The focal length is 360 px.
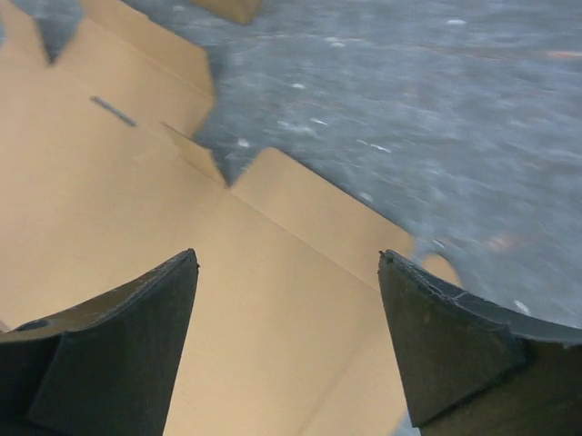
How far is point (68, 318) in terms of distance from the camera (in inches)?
3.14

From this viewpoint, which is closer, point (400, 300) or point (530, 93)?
point (400, 300)

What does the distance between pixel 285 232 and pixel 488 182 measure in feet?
0.600

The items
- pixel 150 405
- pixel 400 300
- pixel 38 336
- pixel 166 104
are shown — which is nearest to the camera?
pixel 38 336

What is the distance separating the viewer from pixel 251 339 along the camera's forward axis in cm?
32.9

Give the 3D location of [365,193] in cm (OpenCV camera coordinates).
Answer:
(6.7, -2.4, 32.1)

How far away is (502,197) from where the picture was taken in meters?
0.303

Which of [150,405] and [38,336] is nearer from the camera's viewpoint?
[38,336]

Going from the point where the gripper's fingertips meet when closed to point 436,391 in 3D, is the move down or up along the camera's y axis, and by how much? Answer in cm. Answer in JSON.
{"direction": "down", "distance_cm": 2.9}

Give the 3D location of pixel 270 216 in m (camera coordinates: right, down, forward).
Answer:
(-0.019, -0.002, 0.332)

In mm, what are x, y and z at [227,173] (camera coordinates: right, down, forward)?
(-61, -44, 341)

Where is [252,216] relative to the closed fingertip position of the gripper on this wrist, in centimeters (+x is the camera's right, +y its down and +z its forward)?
(-3.4, -1.9, 18.5)

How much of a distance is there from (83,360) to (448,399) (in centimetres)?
8.3

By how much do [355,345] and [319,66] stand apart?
25.8 centimetres

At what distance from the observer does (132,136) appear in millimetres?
358

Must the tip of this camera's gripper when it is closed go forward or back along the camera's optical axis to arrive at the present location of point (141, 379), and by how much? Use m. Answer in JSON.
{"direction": "back", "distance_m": 0.055}

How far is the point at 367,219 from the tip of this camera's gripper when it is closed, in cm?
18.4

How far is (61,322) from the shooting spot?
75 mm

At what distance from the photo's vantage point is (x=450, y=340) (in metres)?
0.085

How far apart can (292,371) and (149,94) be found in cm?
30.4

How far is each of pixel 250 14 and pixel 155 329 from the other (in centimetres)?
32.5

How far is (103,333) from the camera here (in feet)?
0.247

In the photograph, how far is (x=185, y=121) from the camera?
350 mm

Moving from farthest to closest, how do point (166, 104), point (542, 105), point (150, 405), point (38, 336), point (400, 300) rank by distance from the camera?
point (166, 104), point (542, 105), point (400, 300), point (150, 405), point (38, 336)

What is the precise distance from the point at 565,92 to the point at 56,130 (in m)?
0.487

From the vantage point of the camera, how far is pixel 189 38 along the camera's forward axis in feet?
1.158

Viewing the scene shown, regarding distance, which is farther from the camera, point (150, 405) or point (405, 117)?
point (405, 117)
